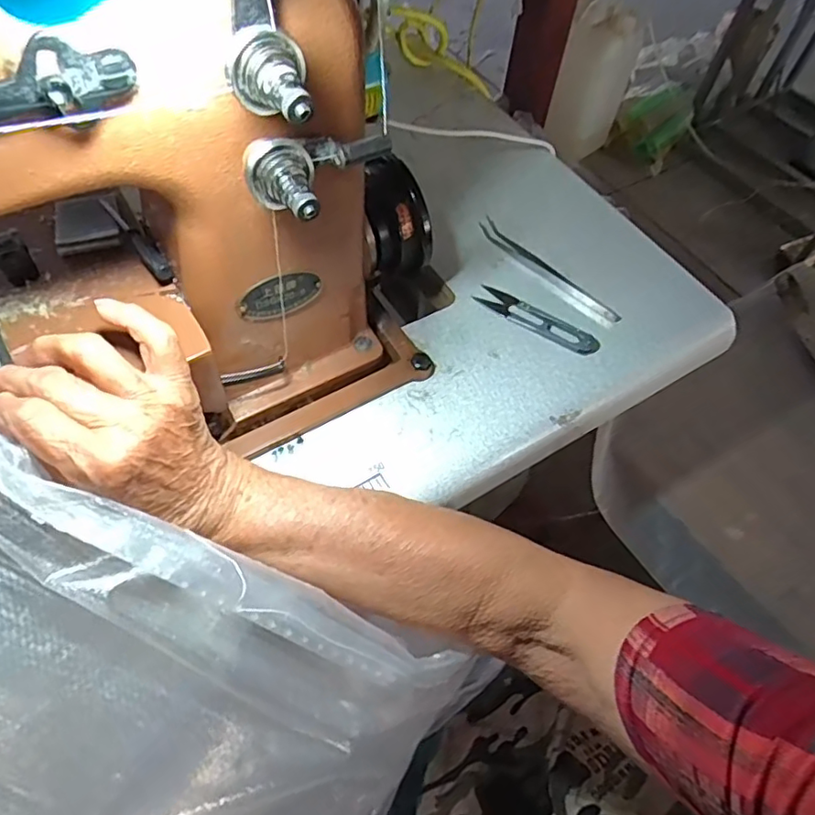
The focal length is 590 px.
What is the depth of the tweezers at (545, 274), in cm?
51.1
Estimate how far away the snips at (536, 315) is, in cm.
47.9
